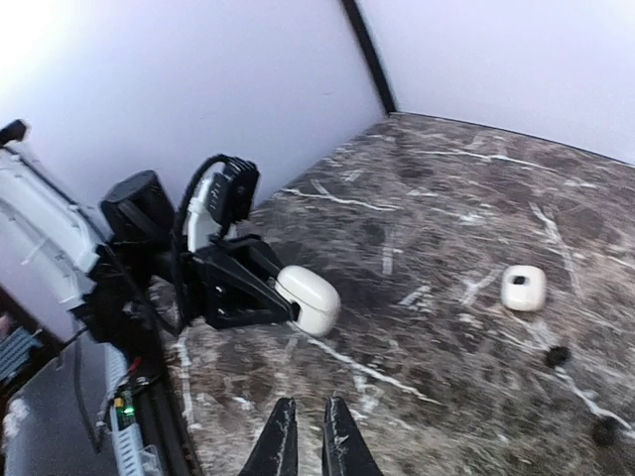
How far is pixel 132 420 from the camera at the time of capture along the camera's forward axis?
15.56 inches

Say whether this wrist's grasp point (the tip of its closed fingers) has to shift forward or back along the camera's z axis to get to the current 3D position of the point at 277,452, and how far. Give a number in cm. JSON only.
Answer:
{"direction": "back", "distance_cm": 3.0}

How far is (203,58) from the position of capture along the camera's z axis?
23.37 inches

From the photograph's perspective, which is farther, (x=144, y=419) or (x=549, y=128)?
(x=549, y=128)

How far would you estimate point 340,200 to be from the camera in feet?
1.956

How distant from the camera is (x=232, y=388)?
15.17 inches

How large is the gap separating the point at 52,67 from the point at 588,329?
0.879 m

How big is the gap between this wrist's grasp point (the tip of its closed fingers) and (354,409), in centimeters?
24.8

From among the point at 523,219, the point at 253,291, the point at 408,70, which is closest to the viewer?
the point at 253,291

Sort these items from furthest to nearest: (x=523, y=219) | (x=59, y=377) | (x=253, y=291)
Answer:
(x=59, y=377) → (x=523, y=219) → (x=253, y=291)

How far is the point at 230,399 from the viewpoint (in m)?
0.374

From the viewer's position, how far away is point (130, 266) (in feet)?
1.124

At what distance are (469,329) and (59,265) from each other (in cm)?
51.0

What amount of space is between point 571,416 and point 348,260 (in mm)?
343

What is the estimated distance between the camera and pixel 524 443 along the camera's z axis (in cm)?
21.0

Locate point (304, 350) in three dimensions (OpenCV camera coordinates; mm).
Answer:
(-5, 133, 390)

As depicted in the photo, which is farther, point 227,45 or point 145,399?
point 227,45

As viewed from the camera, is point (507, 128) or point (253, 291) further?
point (507, 128)

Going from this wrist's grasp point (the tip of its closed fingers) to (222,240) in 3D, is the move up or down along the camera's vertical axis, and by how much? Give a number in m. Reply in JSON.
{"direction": "up", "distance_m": 0.051}

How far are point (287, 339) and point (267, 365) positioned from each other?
0.135 ft

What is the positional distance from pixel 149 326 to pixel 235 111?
1.493ft

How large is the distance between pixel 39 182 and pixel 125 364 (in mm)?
334

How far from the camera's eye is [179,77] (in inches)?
23.05

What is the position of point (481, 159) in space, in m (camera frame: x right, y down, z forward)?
(0.294, -0.135, 0.514)

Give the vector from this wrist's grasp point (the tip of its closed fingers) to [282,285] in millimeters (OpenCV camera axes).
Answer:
(-19, -18, 154)

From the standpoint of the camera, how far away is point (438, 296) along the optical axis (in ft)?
1.203

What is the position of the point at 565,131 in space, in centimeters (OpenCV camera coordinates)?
(45.2, -18.9, 46.0)
